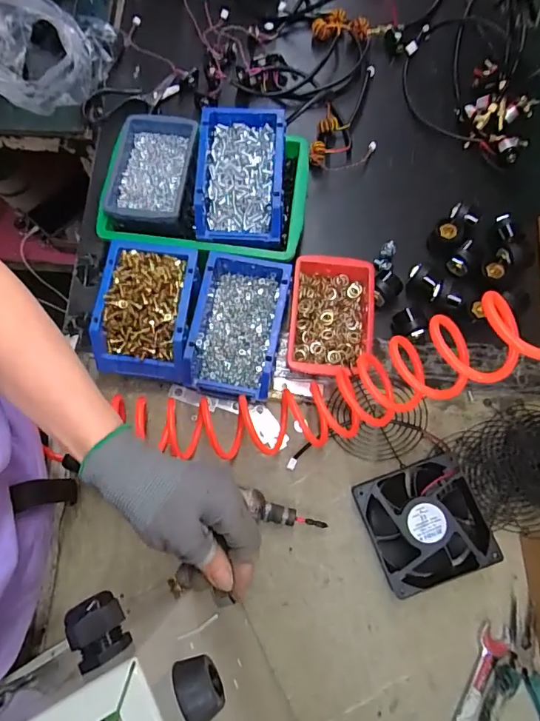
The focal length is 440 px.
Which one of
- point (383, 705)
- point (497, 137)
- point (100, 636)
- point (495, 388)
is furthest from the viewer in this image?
point (497, 137)

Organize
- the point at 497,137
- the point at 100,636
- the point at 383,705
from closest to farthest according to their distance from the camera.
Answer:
the point at 100,636 → the point at 383,705 → the point at 497,137

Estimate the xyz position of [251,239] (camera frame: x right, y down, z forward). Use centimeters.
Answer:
(-2.2, -14.4, 52.4)

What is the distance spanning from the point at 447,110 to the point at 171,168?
0.424m

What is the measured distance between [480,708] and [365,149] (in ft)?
2.306

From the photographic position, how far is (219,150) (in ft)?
1.777

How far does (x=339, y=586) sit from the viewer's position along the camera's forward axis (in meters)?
0.497

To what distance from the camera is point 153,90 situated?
2.145ft

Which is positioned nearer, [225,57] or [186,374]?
[186,374]

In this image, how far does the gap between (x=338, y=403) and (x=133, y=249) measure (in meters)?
0.308

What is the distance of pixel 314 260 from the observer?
1.793 feet

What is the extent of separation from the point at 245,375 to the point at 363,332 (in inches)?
6.09

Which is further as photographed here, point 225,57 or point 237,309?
point 225,57

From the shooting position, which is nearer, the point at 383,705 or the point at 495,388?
the point at 383,705

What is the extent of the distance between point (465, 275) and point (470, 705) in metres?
0.486

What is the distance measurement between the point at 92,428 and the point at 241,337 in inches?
10.09

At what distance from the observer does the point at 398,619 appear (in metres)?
0.488

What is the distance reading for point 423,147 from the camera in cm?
65.9

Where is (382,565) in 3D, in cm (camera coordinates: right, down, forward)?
(12.3, 22.4, 48.1)

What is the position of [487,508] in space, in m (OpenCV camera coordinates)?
(0.251, 0.171, 0.509)

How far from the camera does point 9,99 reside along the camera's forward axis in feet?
2.022

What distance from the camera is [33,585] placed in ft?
1.325

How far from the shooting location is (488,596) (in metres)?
0.491
